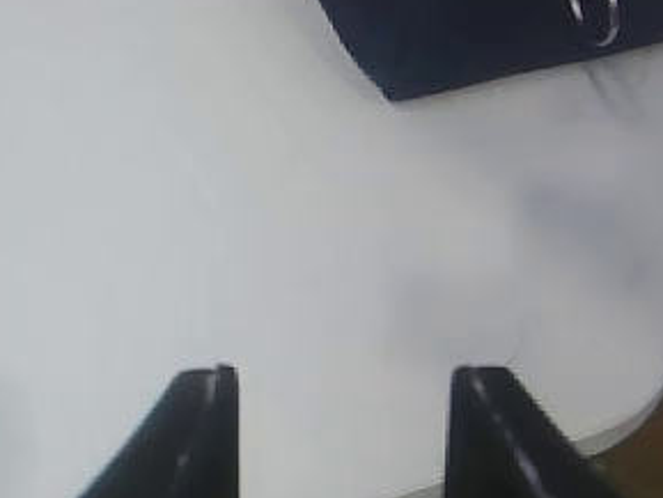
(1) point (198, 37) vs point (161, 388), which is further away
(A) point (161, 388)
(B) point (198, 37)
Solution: B
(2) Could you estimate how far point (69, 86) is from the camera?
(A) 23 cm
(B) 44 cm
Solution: B
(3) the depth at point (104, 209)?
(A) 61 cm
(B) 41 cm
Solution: B
